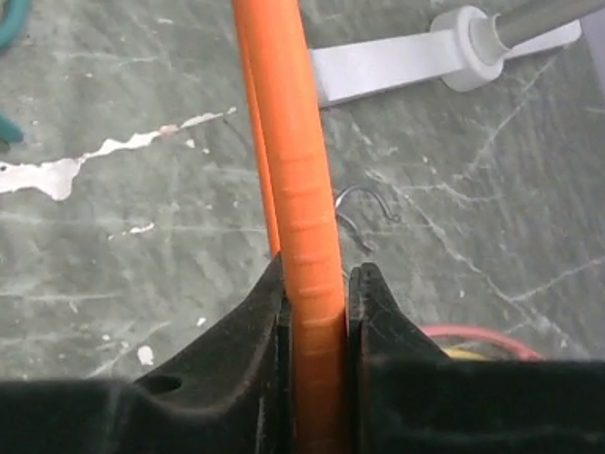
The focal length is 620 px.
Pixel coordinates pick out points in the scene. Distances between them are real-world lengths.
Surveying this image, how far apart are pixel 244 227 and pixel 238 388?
9.16 inches

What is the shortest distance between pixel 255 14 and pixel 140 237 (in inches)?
7.15

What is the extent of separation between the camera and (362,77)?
0.347 m

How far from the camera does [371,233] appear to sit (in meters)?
0.362

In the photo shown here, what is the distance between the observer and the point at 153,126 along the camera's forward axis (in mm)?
280

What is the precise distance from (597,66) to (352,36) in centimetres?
39.0

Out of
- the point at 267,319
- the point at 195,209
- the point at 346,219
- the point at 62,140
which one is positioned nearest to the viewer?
the point at 267,319

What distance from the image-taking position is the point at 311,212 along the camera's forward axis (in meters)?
0.106

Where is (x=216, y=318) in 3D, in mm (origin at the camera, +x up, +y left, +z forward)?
(-41, 39, 287)

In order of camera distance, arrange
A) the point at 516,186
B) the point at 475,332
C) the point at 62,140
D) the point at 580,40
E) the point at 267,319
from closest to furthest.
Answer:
the point at 267,319 < the point at 62,140 < the point at 475,332 < the point at 516,186 < the point at 580,40

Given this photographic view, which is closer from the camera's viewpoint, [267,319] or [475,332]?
[267,319]

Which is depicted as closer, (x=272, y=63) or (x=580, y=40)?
(x=272, y=63)

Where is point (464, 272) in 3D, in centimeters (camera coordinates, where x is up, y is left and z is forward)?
(-3.1, -11.1, 41.7)

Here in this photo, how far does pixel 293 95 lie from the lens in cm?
10.4

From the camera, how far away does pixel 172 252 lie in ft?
0.913

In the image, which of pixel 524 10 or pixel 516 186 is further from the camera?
pixel 516 186

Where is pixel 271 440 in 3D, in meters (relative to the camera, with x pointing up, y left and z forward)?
(-0.028, 0.004, 0.084)

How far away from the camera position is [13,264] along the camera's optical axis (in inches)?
9.30

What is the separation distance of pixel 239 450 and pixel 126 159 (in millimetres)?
223

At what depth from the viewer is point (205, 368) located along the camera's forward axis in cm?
8.4

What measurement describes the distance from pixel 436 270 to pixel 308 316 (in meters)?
0.302

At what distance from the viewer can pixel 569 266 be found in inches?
20.46

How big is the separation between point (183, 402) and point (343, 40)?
33.5cm
